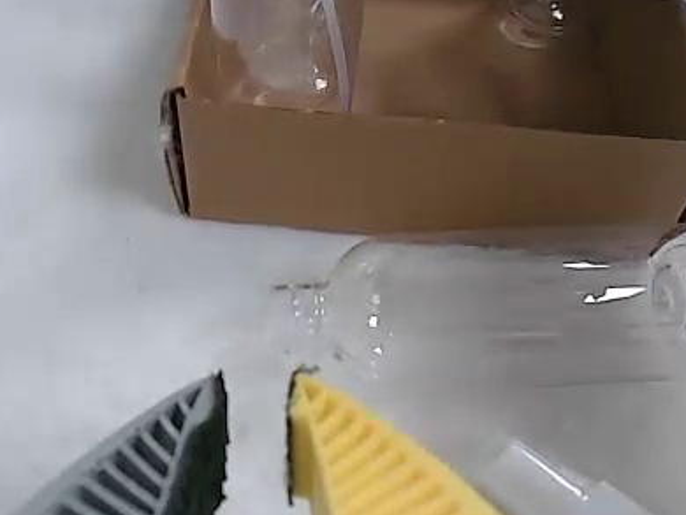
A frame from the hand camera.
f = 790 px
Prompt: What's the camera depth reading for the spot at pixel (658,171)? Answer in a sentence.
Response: The scene depth at the spot at pixel (658,171) is 22.8 cm.

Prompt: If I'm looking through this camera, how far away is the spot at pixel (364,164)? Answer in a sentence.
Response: The spot at pixel (364,164) has a depth from the camera of 21.3 cm.

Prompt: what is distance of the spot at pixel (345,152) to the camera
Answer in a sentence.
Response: The spot at pixel (345,152) is at a depth of 20.9 cm.

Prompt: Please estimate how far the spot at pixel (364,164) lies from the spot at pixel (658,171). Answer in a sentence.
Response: The spot at pixel (364,164) and the spot at pixel (658,171) are 8.3 cm apart.

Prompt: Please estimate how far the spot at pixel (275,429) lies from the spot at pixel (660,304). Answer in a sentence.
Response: The distance of the spot at pixel (275,429) from the spot at pixel (660,304) is about 11.5 cm.

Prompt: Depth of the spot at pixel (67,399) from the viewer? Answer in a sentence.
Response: Relative to the camera, the spot at pixel (67,399) sits at a depth of 20.0 cm.

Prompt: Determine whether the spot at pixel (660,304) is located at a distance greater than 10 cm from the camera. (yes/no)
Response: Yes

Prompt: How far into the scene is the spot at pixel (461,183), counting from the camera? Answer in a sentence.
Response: In this image, the depth of the spot at pixel (461,183) is roughly 22.4 cm.

